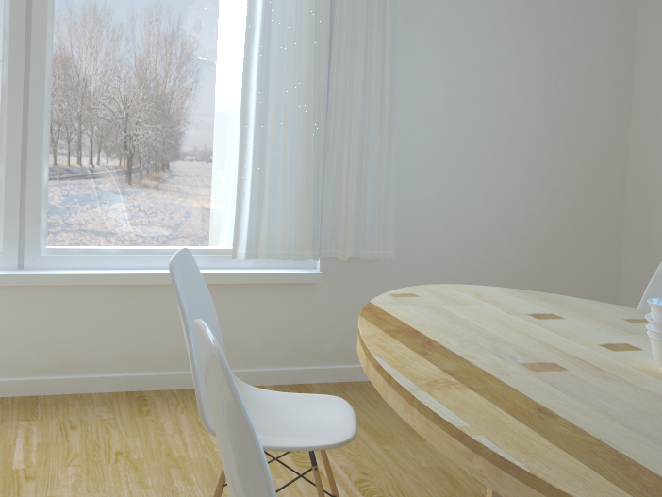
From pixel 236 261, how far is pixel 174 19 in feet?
3.82

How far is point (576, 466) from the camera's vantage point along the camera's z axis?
1.40 meters

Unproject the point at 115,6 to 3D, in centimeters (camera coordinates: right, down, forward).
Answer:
(-96, -108, 361)

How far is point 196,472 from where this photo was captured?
3.02m

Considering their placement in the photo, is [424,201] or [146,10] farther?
[424,201]

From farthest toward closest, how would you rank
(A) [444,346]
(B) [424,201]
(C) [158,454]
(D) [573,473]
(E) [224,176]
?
1. (B) [424,201]
2. (E) [224,176]
3. (C) [158,454]
4. (A) [444,346]
5. (D) [573,473]

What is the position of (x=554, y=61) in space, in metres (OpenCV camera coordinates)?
(1.15, -0.96, 4.27)

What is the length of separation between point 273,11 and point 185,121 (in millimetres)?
645

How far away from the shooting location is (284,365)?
4.05 m

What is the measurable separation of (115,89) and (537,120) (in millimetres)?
2119

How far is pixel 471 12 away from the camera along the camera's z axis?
13.4 ft

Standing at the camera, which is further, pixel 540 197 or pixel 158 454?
pixel 540 197

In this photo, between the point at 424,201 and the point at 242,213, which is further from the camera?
the point at 424,201

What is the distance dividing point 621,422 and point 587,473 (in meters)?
0.29

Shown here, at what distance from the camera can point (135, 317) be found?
3.78 meters

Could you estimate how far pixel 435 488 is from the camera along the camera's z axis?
303cm

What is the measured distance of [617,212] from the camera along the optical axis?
453cm

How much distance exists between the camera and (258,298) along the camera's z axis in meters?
3.95

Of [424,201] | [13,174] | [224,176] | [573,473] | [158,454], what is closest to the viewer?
[573,473]

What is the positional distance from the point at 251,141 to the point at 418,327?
68.9 inches

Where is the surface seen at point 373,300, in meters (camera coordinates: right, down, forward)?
(0.13, 0.15, 2.56)

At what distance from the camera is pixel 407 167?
4096 mm

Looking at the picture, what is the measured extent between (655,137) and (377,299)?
7.89ft
